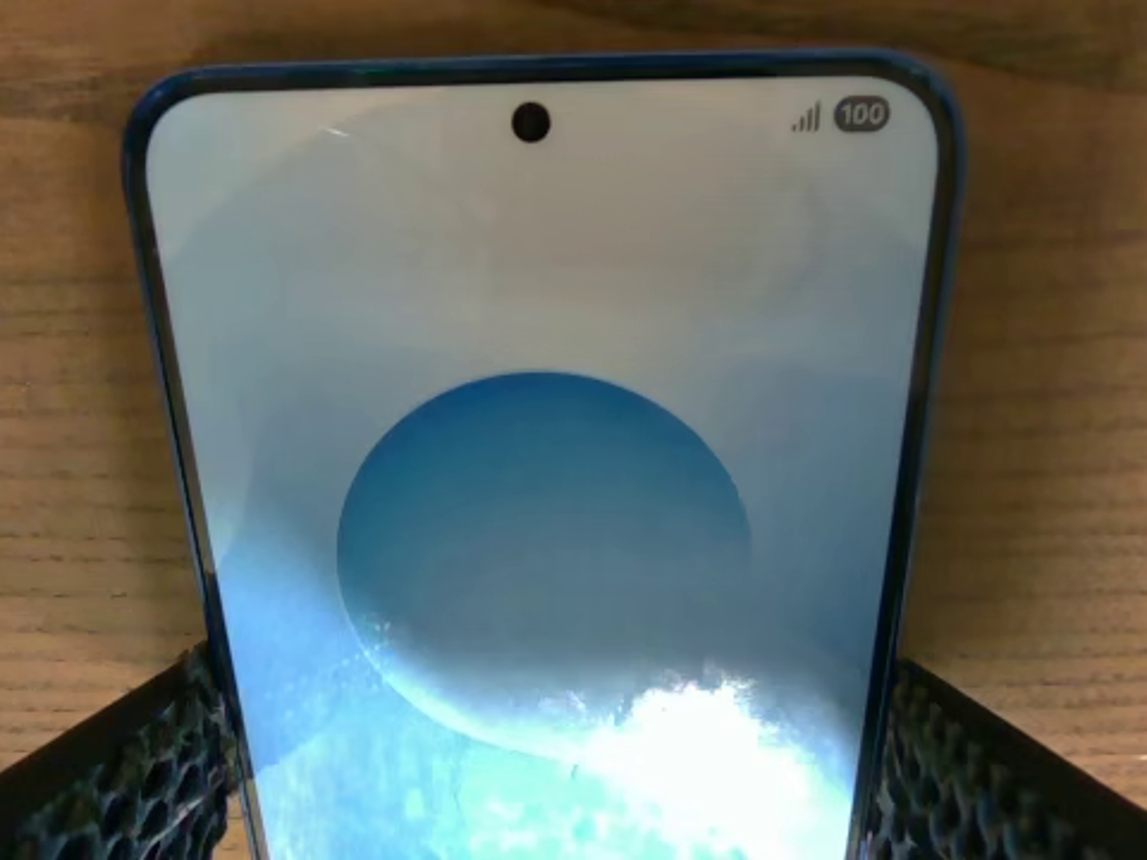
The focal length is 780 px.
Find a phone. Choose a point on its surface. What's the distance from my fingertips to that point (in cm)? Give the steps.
Where the fingertips would meet: pixel (545, 705), depth: about 9.5 cm
Phone: pixel (543, 285), depth: about 7.3 cm
Forward = object depth - fingertip depth = 7.3 - 9.5 = -2.2 cm
Right of the fingertips: about 0.0 cm
Down from the fingertips: about -4.7 cm
Distance = sqrt(forward^2 + right^2 + down^2) = sqrt((-2.2)^2 + 0.0^2 + (-4.7)^2) = 5.2 cm
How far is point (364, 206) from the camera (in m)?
0.071
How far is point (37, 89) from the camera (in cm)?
7.4
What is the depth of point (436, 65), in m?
0.071
